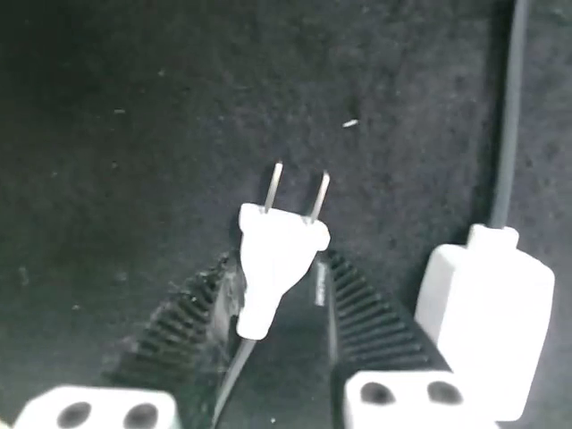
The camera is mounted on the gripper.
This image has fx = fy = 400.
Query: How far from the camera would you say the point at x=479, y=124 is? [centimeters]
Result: about 10.6 centimeters
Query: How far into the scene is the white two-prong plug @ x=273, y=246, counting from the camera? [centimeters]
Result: about 11.1 centimeters
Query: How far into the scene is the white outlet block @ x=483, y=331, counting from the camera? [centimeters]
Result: about 10.9 centimeters
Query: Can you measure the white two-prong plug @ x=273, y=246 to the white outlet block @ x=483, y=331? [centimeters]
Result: about 6.0 centimeters
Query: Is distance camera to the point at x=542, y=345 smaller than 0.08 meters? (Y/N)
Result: N
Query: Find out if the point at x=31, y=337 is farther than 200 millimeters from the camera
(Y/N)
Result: N
